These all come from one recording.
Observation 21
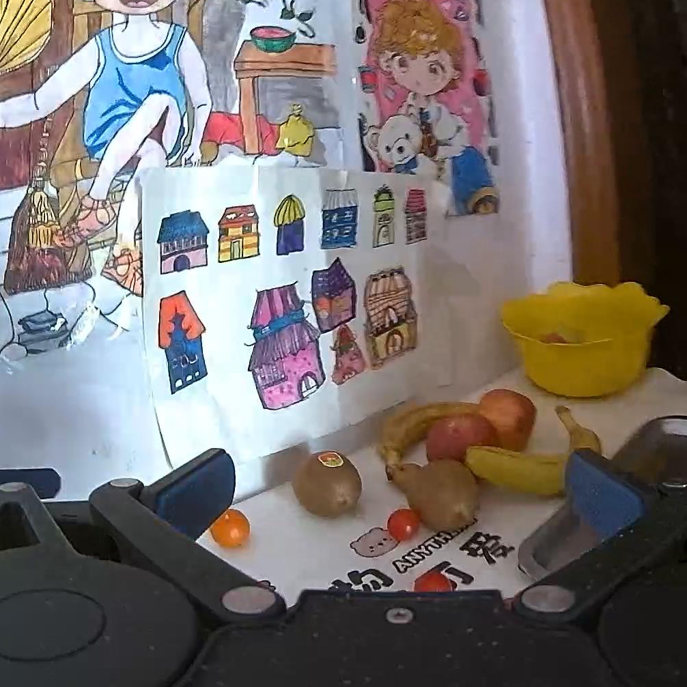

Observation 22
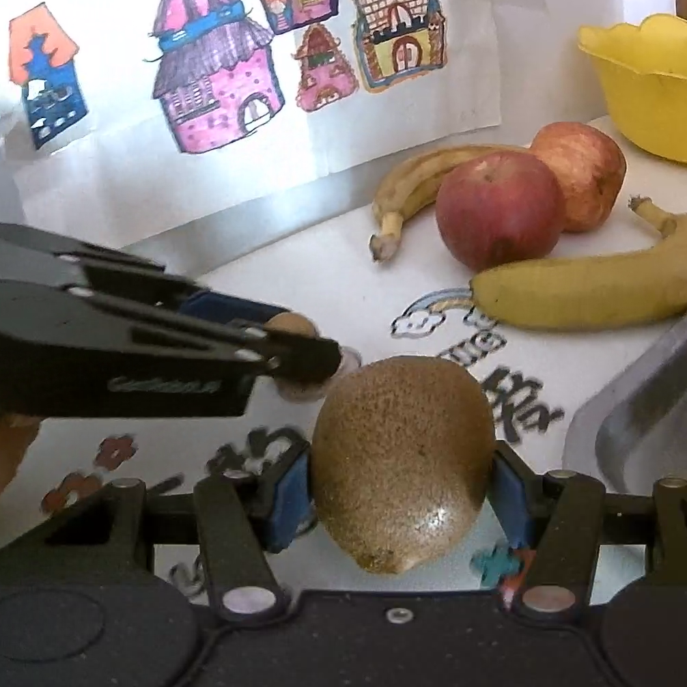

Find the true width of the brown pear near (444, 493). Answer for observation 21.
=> 2.3 inches
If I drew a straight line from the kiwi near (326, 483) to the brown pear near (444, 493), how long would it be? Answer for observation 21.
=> 3.8 inches
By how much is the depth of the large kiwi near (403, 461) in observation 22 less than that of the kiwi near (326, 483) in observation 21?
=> 11.5 inches
